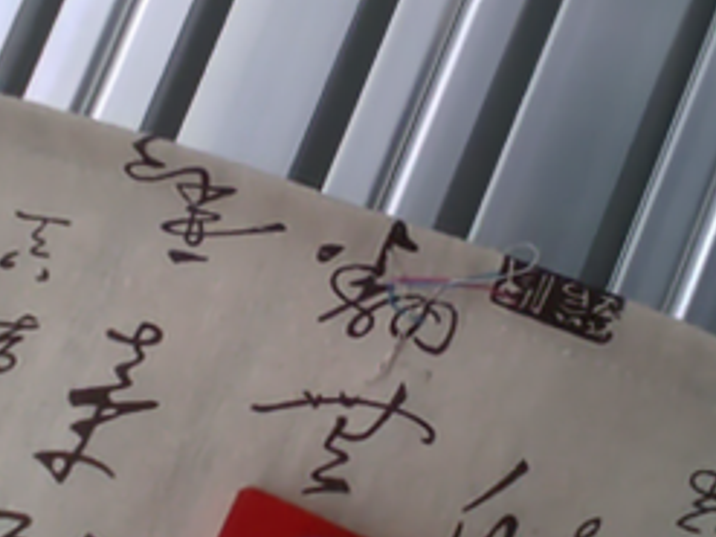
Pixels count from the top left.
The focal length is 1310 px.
What's the distance to point 668,120 from the camera position? I need it in cm. Round it. Leave out the unit.
Answer: 35
I want to know how far point 218,370 is from the camera. I need it in cm. Round it. Leave out the unit.
Answer: 33
How far back from the lens is point 181,59? I need it in cm. Round it. Leave out the unit.
Answer: 34
I want to know how far point 392,428 is from the camera. I need it in cm. Round it. Leave out the unit.
Answer: 33
point 337,474 further than 21 cm from cam
Yes or no?
Answer: Yes.
how far away is point 392,428 from point 355,158
I need it in cm. Round it. Leave out the unit.
Answer: 7
How far do you reckon point 181,59 is from point 337,474? I need it in cm. Round it. Leave out the unit.
Answer: 11
